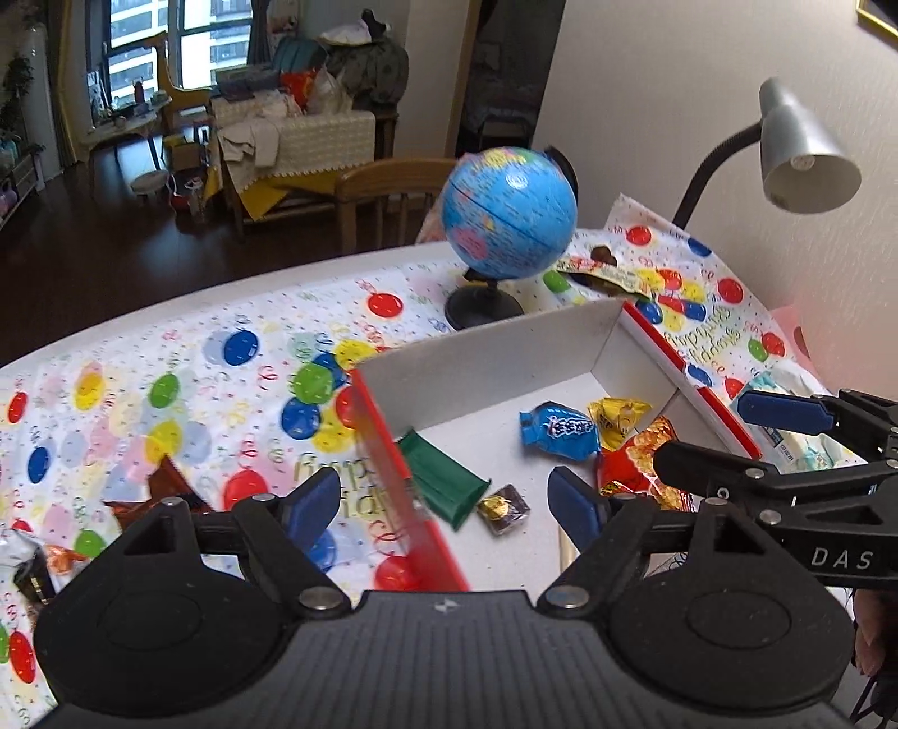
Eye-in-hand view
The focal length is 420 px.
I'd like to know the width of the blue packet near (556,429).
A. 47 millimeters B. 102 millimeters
A

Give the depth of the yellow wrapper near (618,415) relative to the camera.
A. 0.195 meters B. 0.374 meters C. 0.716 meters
B

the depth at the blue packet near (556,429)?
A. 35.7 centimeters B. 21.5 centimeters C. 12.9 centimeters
A

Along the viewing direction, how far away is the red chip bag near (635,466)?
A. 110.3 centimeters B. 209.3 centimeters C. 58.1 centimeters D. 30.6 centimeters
D

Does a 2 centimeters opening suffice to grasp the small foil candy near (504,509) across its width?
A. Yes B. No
B

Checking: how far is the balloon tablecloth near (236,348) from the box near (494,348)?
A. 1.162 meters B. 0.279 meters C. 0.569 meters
B

